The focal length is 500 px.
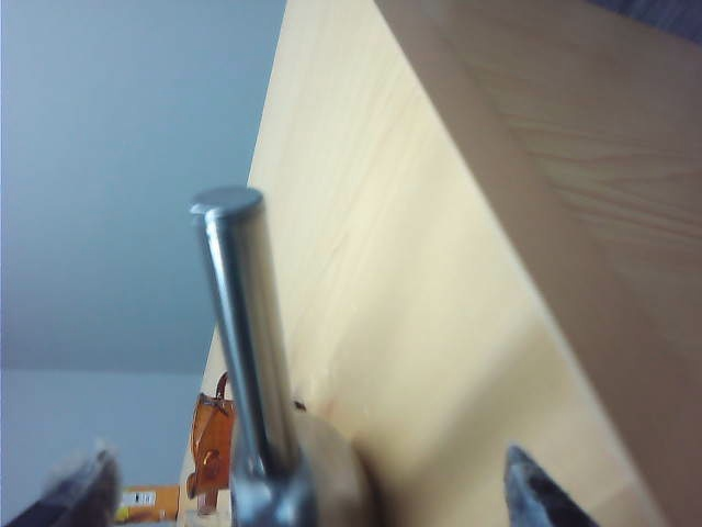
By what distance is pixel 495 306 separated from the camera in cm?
14.3

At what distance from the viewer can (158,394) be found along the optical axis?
8.266 ft

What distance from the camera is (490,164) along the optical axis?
168 millimetres

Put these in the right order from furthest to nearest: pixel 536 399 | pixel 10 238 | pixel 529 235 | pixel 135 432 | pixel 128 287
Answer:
1. pixel 135 432
2. pixel 128 287
3. pixel 10 238
4. pixel 529 235
5. pixel 536 399

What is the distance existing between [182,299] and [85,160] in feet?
2.600

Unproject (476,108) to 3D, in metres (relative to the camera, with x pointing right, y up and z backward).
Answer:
(0.047, 0.060, -0.196)

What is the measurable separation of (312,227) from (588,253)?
221 millimetres

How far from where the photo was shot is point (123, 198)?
1756 millimetres

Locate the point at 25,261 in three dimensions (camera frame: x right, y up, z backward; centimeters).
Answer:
(-124.9, 0.0, -188.8)

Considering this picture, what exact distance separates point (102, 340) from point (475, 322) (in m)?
2.498

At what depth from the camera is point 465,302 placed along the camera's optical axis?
0.514ft

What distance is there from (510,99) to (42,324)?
95.92 inches

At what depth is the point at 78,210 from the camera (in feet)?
5.765

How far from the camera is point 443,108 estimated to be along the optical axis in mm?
192

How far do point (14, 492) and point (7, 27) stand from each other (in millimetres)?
1753

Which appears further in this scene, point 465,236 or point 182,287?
point 182,287

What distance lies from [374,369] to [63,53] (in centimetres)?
153.2

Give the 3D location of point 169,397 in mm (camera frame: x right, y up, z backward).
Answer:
(-946, -685, -2523)

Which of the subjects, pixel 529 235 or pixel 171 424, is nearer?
pixel 529 235

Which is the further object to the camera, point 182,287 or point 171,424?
point 171,424

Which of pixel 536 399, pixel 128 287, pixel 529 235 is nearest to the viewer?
pixel 536 399

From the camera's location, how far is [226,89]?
1535mm

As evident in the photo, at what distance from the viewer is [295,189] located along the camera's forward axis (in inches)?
15.86
